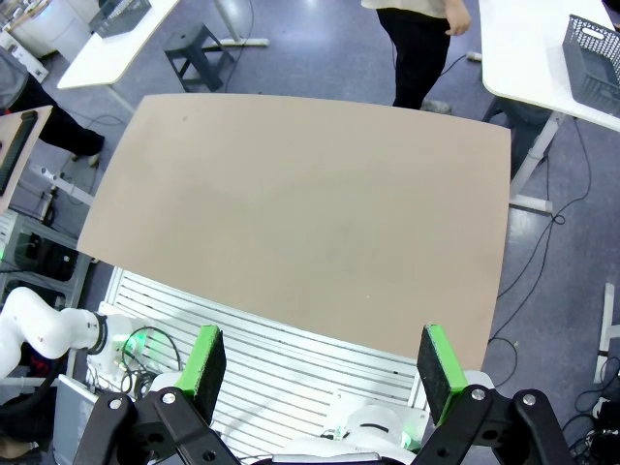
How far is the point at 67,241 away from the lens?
1.78m

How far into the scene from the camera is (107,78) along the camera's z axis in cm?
123.8

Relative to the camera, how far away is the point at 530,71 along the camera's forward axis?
82.2 cm

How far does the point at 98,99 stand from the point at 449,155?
10.064 feet

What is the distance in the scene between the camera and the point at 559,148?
1.59 m

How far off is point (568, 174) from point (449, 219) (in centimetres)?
138.4

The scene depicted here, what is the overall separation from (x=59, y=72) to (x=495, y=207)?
4334mm

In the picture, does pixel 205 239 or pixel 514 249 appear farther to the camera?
pixel 514 249

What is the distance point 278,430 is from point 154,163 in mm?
849

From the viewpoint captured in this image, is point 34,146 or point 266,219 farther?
point 34,146

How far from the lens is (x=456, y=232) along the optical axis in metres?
0.73

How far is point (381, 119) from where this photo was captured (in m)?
0.86

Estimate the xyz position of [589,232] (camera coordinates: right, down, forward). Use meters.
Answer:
(1.451, -0.037, 1.429)

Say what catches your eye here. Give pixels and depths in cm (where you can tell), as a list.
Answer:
- white bench (523, 58): 83.9 cm
- person (421, 40): 106.1 cm
- basket (593, 53)
- tan bench (292, 214): 83.3 cm

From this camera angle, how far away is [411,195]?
0.78m

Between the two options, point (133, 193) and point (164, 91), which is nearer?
point (133, 193)

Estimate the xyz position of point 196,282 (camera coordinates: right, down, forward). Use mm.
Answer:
(-285, 107, 835)

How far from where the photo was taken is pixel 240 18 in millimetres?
2494
